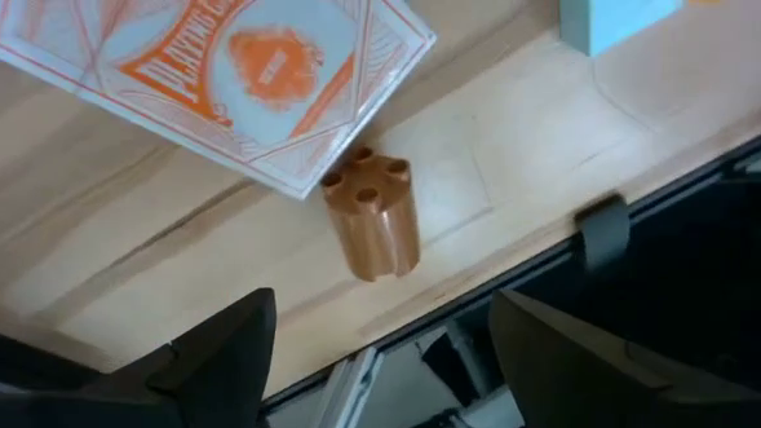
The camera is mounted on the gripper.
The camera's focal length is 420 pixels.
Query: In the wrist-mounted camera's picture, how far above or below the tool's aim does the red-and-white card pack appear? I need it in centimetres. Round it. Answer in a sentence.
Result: In the wrist view, the vertical jog that puts the tool tip in line with the red-and-white card pack is 6 centimetres up.
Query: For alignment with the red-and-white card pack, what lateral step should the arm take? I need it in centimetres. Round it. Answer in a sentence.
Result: The TCP must translate sideways to align with the red-and-white card pack, by 5 centimetres to the left.
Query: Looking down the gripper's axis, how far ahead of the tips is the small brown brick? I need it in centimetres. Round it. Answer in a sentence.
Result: Moving straight along its axis, the tool tip reaches the level of the small brown brick after 4 centimetres.
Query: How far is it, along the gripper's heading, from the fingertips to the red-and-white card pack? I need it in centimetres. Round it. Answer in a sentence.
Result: Along where the gripper points, the separation between its tips and the red-and-white card pack is 2 centimetres.
